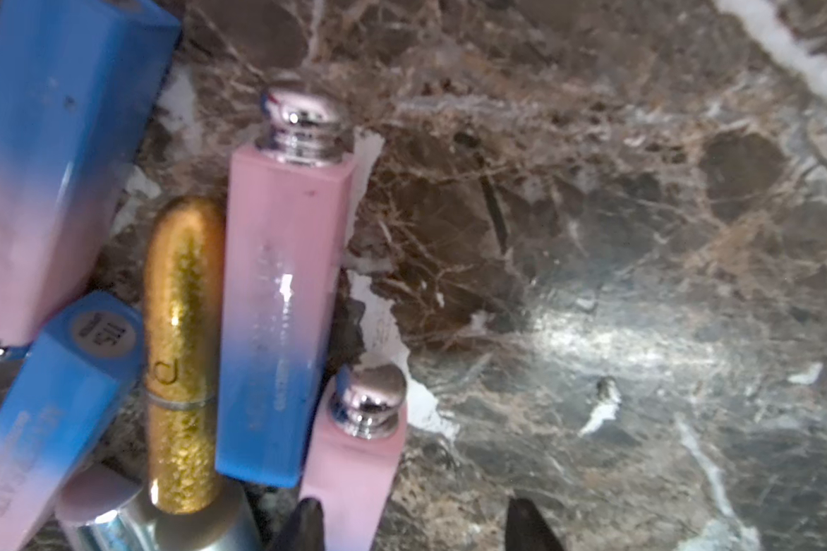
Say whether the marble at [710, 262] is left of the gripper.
no
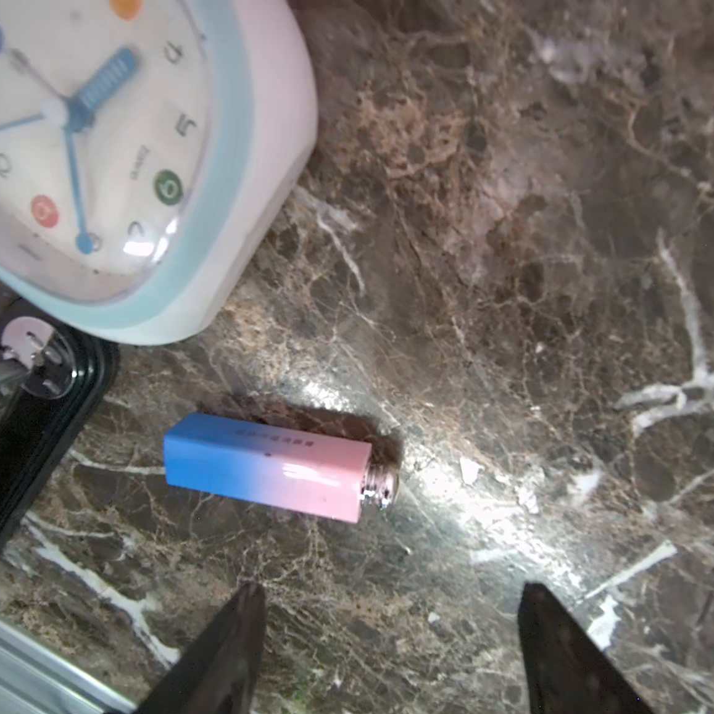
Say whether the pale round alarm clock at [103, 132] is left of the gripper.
yes
